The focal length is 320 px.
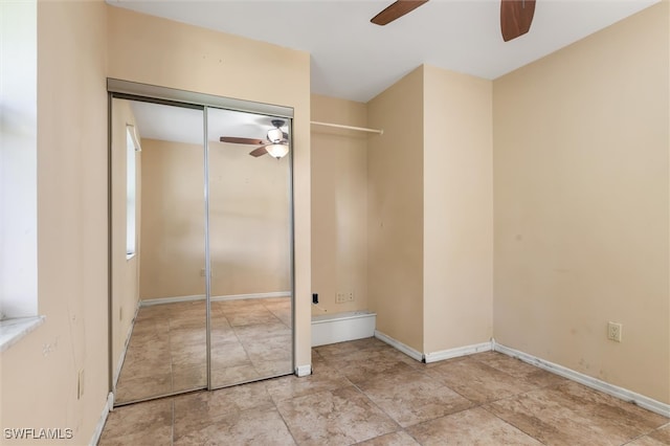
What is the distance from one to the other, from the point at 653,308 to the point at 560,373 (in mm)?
859

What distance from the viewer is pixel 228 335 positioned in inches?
99.9

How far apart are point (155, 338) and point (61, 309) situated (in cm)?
153

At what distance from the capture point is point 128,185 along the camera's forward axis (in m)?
2.49

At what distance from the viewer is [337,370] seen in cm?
270

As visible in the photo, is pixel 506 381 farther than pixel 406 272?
No

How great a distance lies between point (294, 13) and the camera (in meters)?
2.16

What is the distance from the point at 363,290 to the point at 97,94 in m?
2.97

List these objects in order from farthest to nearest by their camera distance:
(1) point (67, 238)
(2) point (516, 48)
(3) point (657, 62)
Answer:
1. (2) point (516, 48)
2. (3) point (657, 62)
3. (1) point (67, 238)

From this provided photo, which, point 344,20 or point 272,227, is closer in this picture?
point 344,20

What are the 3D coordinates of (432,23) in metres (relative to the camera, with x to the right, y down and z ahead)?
(0.70, -1.43, 2.29)

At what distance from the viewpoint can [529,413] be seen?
206cm

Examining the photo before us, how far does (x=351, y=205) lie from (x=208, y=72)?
1965 millimetres

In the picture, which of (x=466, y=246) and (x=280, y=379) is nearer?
(x=280, y=379)

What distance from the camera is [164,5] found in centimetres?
207

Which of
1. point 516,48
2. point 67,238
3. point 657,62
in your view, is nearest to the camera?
point 67,238

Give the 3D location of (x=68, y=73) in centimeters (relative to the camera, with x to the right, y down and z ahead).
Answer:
(-116, -65, 138)

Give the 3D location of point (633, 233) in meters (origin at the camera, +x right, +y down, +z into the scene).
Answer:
(2.05, 0.08, 2.18)

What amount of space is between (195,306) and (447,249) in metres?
2.29

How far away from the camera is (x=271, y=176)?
8.68ft

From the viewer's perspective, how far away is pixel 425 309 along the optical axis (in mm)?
2848

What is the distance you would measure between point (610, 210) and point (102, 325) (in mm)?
3487

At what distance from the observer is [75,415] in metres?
1.43
